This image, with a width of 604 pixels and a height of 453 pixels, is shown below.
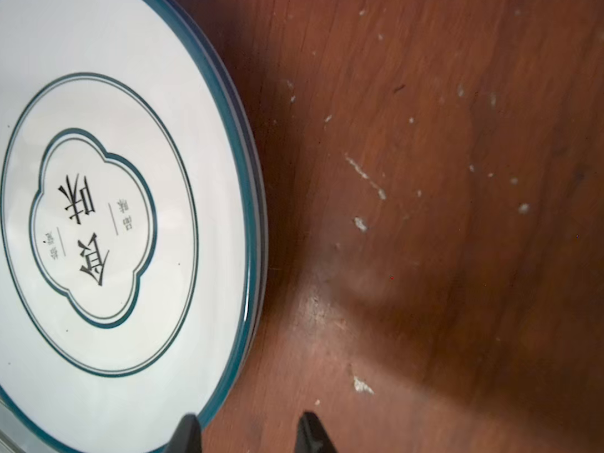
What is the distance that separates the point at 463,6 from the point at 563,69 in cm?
3.1

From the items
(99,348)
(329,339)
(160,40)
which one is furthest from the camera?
(99,348)

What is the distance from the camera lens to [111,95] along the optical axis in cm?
14.2

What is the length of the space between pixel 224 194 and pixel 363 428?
9.6 cm

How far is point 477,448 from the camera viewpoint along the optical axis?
0.432 feet

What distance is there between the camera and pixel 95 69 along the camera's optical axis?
0.140m

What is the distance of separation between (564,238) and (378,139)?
58mm

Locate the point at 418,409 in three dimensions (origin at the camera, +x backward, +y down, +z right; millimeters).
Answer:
(-137, 59, 39)

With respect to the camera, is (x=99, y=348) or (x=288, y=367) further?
(x=99, y=348)

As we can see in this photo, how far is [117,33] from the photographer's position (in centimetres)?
12.9

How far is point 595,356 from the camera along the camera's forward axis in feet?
0.387

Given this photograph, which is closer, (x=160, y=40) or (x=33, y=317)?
(x=160, y=40)

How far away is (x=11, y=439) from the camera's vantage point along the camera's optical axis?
0.768 feet

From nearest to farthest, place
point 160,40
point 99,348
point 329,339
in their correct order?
point 160,40
point 329,339
point 99,348

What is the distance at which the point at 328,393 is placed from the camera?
147mm

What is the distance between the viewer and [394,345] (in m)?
0.136

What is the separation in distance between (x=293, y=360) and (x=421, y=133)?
91mm

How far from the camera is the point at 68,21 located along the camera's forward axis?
13.5 cm

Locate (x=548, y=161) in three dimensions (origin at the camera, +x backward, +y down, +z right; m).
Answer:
(-0.115, -0.017, 0.067)

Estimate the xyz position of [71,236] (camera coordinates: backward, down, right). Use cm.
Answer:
(-17.0, 0.5, -11.4)

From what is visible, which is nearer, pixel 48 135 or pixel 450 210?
pixel 450 210

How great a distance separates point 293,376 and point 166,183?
0.088 metres

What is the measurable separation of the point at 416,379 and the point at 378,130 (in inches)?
3.16
